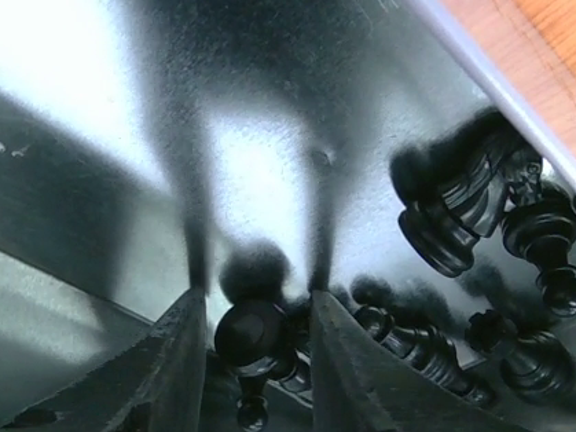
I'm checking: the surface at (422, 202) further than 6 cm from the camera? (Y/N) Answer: Y.
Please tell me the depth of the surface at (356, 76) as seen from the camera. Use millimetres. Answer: ~107 mm.
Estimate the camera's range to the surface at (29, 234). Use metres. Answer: ~0.135 m.
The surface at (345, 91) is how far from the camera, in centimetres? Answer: ~10.9 cm.
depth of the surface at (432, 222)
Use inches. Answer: ~4.7 in.
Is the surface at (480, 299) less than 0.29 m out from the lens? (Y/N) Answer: Y.
